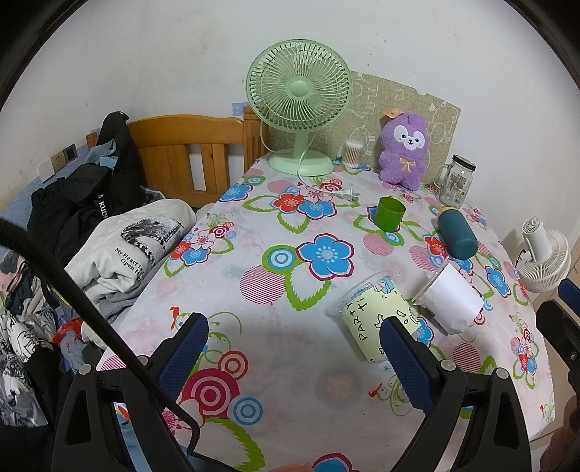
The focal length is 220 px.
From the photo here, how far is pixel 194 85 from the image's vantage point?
52.2 centimetres

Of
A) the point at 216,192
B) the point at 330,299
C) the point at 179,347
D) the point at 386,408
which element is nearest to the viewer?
the point at 179,347

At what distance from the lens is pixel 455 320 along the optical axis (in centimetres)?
20.2

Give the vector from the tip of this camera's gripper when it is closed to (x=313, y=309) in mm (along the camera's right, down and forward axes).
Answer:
(25, 30, 122)

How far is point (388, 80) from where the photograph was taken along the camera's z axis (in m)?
0.43

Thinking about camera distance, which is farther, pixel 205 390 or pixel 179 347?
pixel 205 390

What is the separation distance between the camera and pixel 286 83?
0.34 meters

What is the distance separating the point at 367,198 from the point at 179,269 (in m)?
0.40

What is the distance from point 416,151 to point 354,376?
0.55 meters

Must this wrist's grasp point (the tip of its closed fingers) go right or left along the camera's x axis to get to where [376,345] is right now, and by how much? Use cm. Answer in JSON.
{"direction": "right", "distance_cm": 7.5}

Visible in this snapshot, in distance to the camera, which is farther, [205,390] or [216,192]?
[216,192]

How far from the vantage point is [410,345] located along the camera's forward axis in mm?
81

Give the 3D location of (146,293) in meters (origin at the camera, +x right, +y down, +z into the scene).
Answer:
(-0.189, 0.052, 0.243)

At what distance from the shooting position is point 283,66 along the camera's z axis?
0.32 meters

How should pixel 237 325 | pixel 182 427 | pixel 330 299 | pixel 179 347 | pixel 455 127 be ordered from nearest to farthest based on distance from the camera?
1. pixel 179 347
2. pixel 182 427
3. pixel 237 325
4. pixel 330 299
5. pixel 455 127

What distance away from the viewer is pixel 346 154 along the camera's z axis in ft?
1.90

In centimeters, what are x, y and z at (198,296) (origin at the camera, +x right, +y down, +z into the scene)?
(-11.4, 5.2, 25.1)

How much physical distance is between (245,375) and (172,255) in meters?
0.20

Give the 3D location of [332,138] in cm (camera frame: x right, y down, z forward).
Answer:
(12.0, -34.2, 59.5)

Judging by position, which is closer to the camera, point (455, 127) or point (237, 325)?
point (237, 325)

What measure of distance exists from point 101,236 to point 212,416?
1.650ft

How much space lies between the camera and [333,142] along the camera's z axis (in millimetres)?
603

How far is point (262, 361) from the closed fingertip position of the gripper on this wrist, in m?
0.11

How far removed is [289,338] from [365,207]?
317 millimetres

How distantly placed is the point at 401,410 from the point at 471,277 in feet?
0.92

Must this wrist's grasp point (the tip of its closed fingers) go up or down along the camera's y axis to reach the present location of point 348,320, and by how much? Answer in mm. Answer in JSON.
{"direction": "down", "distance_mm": 30}

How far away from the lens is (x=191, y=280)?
267mm
